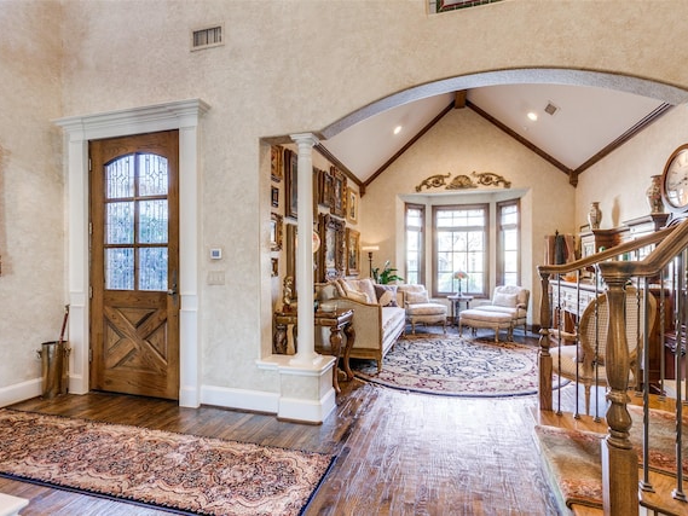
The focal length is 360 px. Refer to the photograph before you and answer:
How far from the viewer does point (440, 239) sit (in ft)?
25.8

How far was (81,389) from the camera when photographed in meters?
3.55

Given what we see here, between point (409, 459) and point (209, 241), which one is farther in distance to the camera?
point (209, 241)

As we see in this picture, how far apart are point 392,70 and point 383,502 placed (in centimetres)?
283

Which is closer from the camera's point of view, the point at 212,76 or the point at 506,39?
the point at 506,39

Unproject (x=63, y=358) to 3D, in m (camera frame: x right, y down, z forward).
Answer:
(-2.64, 0.95, 3.52)

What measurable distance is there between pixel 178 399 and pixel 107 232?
1.73 m

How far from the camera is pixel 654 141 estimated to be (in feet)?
12.8

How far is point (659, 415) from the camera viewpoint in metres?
2.02

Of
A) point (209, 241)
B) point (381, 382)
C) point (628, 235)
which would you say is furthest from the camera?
point (628, 235)

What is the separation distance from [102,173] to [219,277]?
163 centimetres

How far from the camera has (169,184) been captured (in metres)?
3.28

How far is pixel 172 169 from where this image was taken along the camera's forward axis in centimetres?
327

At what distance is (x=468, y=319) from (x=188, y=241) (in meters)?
4.65

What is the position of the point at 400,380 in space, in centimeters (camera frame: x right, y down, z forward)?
(62, 132, 385)

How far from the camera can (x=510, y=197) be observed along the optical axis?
7.22 m

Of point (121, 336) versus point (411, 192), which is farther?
point (411, 192)

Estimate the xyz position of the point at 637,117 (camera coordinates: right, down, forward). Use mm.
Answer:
(3497, -1667, 4101)

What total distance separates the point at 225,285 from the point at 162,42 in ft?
7.51

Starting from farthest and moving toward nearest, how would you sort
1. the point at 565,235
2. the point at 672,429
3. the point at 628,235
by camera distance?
the point at 565,235 → the point at 628,235 → the point at 672,429

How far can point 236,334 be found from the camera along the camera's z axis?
3107 mm

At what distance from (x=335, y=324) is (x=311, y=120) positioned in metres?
1.84

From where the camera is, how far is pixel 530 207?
662 cm
